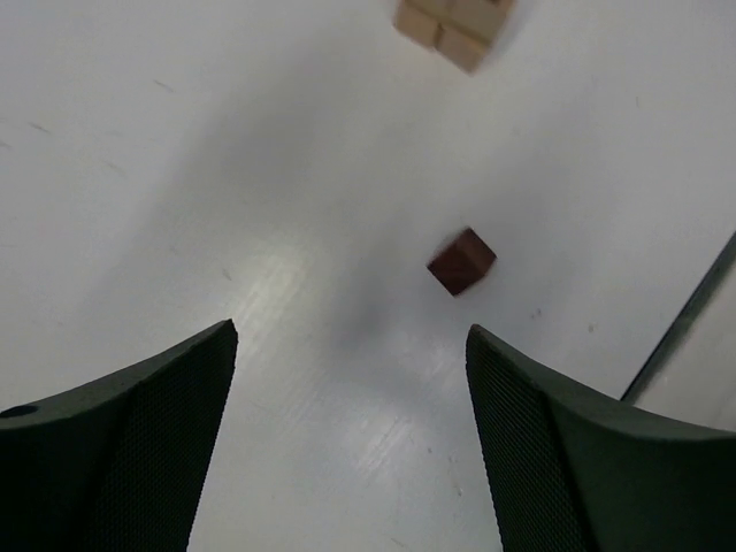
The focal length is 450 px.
**Output the position of the wood block tower relative to the camera: x, y, z in cm, axes x right, y down, z forward.**
(5.8, -15.3, 27.4)

